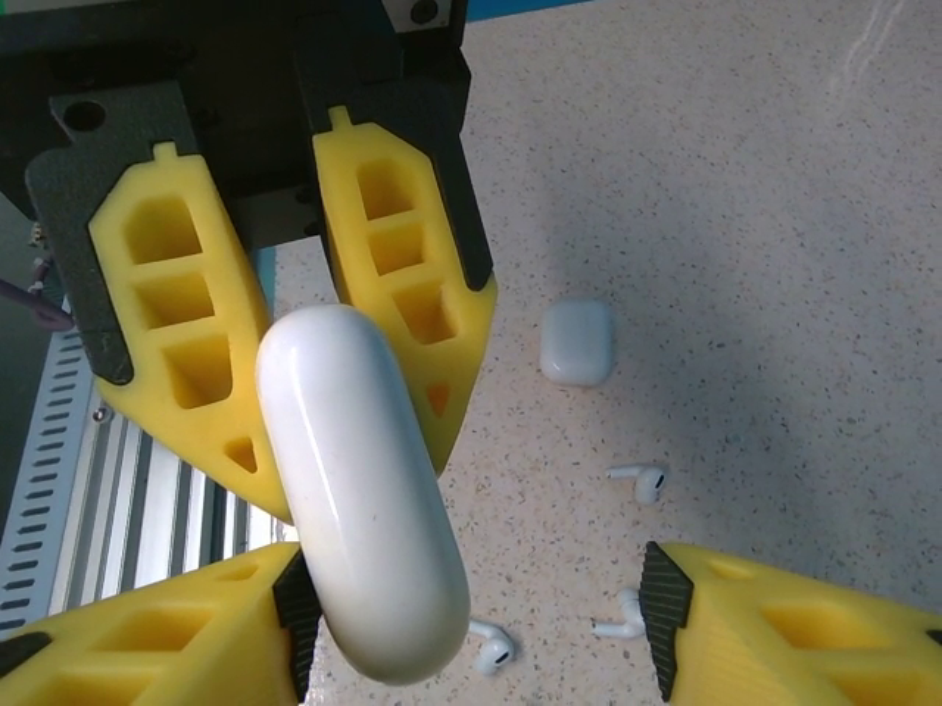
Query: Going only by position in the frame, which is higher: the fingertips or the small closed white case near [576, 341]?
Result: the small closed white case near [576, 341]
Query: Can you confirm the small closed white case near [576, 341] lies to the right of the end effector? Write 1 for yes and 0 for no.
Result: 1
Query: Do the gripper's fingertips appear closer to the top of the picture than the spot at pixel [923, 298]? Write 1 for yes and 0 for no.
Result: 0
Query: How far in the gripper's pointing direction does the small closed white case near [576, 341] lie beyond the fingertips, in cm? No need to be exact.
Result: about 26 cm
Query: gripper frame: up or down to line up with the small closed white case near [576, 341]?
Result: down
